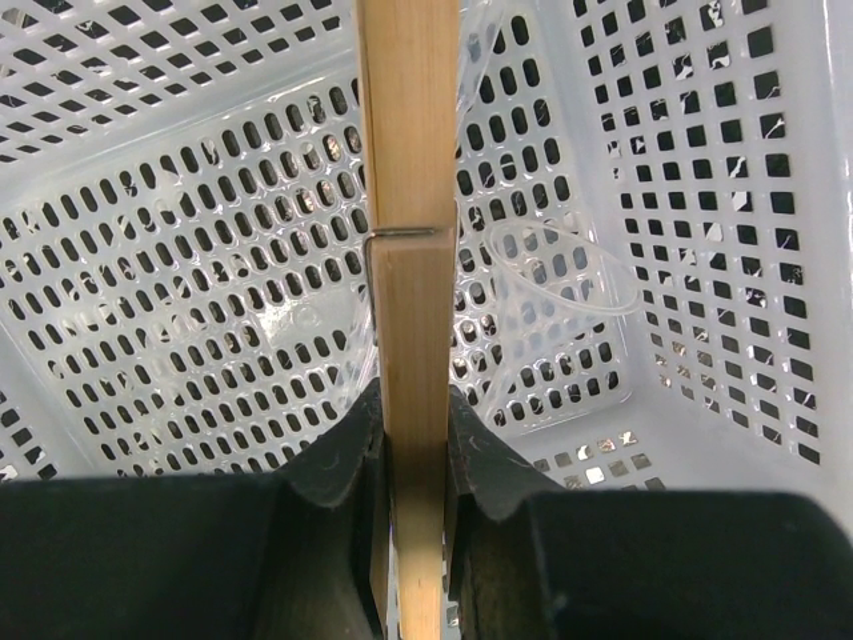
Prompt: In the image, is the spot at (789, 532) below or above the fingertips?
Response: Below.

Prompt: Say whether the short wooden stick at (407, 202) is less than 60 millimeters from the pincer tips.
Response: Nope.

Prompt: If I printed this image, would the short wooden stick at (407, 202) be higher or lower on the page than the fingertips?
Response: Higher.

